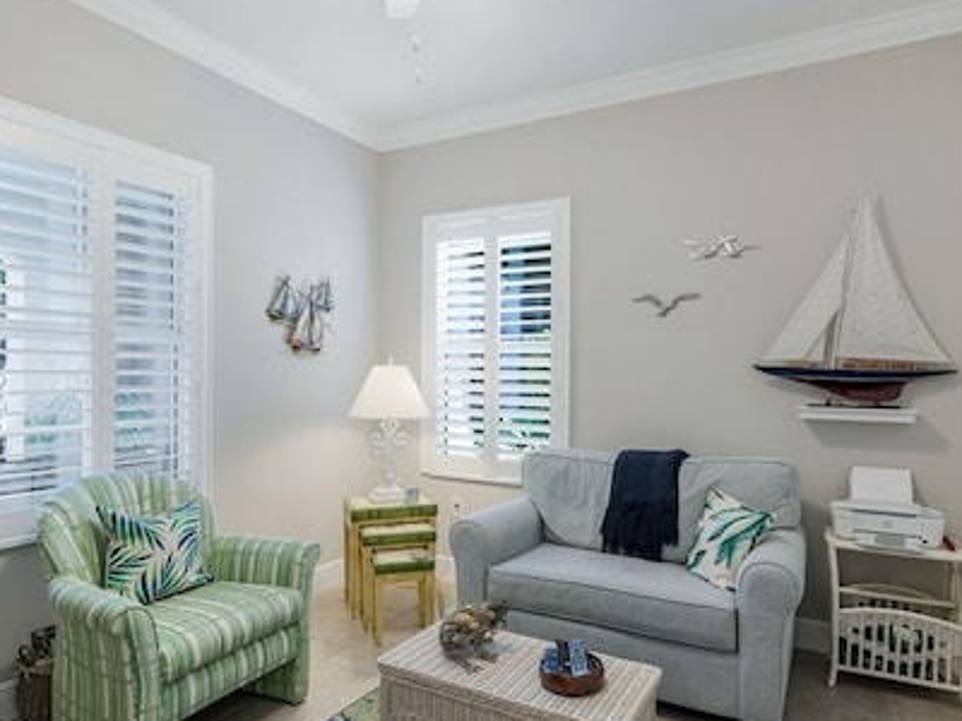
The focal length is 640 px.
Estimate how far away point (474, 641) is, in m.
2.00
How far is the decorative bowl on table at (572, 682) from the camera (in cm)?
175.9
